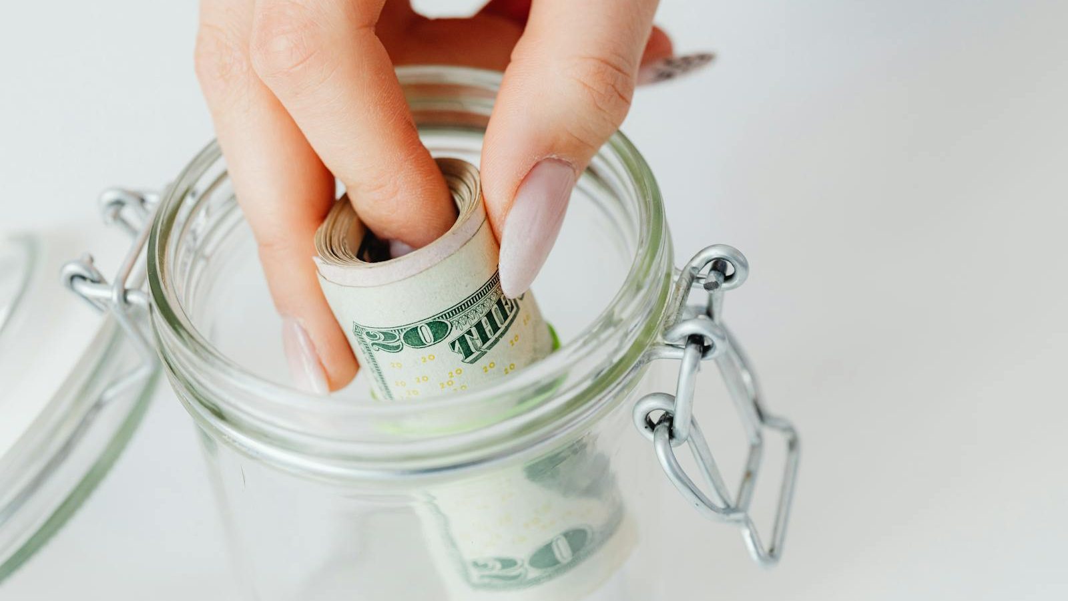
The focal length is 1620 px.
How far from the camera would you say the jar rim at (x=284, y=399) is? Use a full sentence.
In this image, the depth of the jar rim at (x=284, y=399) is roughly 23.8cm.
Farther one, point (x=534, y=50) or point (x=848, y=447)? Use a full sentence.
Comparing how far point (x=534, y=50) and point (x=848, y=447) are from the camera, the farther is point (x=848, y=447).
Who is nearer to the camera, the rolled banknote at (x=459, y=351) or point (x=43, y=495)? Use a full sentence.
For the rolled banknote at (x=459, y=351) versus point (x=43, y=495), closer to the camera is the rolled banknote at (x=459, y=351).
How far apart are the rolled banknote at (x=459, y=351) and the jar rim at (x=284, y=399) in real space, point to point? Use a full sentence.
The 3D distance between the rolled banknote at (x=459, y=351) and the jar rim at (x=284, y=399) comes to 2.9cm.
